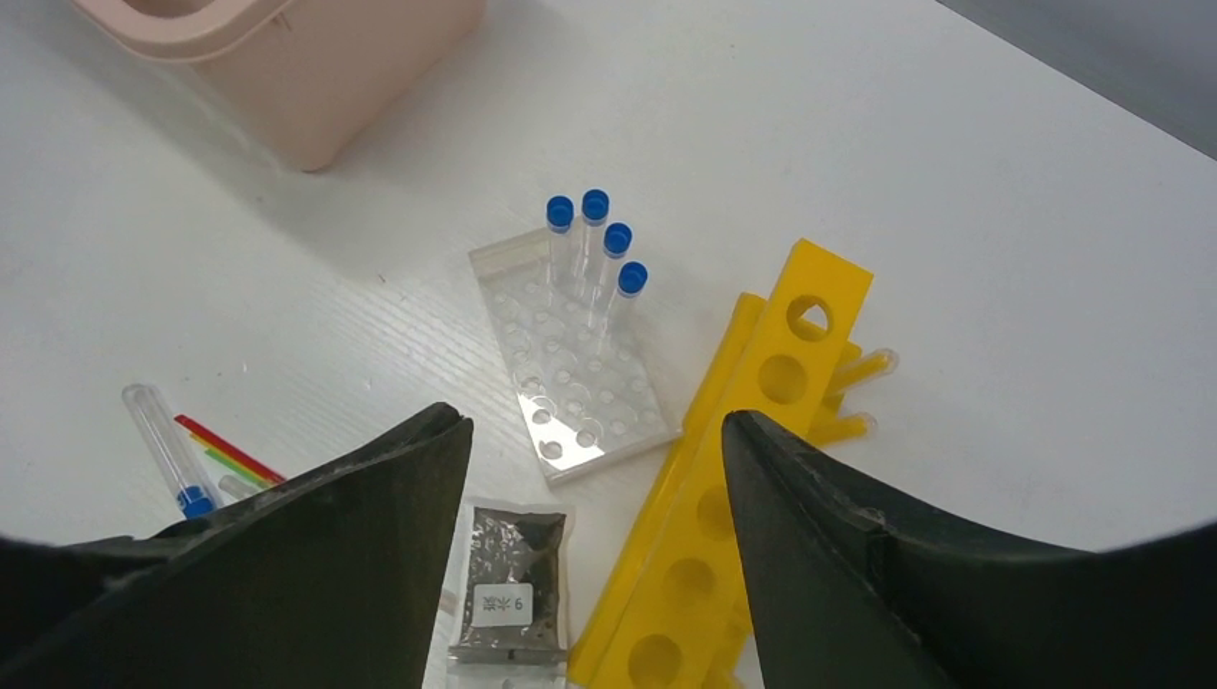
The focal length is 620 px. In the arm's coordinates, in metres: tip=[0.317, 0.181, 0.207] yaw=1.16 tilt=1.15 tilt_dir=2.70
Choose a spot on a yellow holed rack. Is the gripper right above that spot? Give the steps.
Yellow holed rack: at (669, 625)
Where the gripper would land: (572, 474)
Gap right in the image ≈ 0.037 m
Gap up in the image ≈ -0.063 m
Image right, in the arm's axes = (cos(yaw), sin(yaw)) = (cos(1.16), sin(1.16)) = (0.399, 0.917)
Image up, in the arm's axes = (-sin(yaw), cos(yaw)) = (-0.917, 0.399)
Move = gap right × image right + gap up × image up = 0.037 × (0.399, 0.917) + (-0.063) × (-0.917, 0.399) = (0.073, 0.009) m
Goal = tip + move = (0.317, 0.181) + (0.073, 0.009) = (0.390, 0.190) m
Distance to move = √(0.073² + 0.009²) = 0.074 m
Lined up (within 0.02 m)? 0.074 ≥ 0.02, so no
